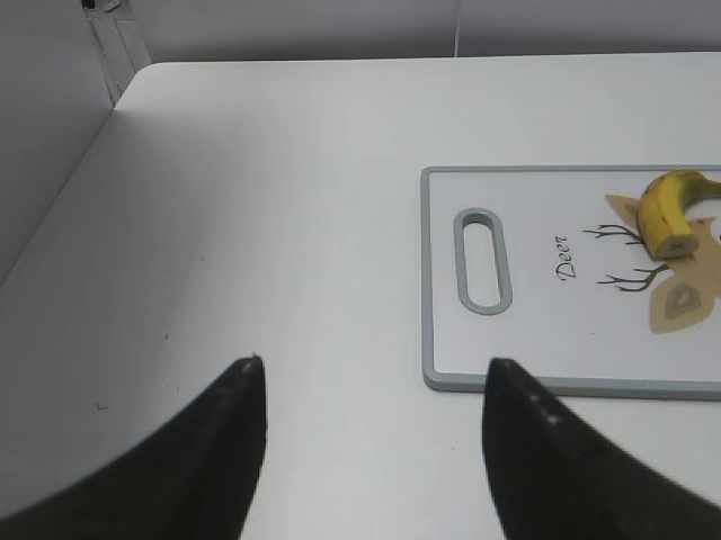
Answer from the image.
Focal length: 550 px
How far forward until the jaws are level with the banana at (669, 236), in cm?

29.3 centimetres in the pointing direction.

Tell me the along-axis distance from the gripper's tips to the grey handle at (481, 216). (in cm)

Approx. 35.9 centimetres.

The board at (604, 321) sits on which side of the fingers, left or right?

Right, that's it.

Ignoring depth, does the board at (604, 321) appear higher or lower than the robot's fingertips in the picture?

The board at (604, 321) is higher in the picture.

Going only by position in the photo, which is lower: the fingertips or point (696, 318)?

The fingertips are lower in the photo.

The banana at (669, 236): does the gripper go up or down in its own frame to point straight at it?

Shift down.

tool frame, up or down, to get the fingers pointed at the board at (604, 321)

It's down in the gripper's frame.

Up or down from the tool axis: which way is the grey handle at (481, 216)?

Shift down.

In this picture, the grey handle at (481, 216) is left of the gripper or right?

Right, as far as I can tell.

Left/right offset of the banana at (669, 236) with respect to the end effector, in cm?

Maybe 22.5 centimetres right.

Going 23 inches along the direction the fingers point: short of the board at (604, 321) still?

Nope

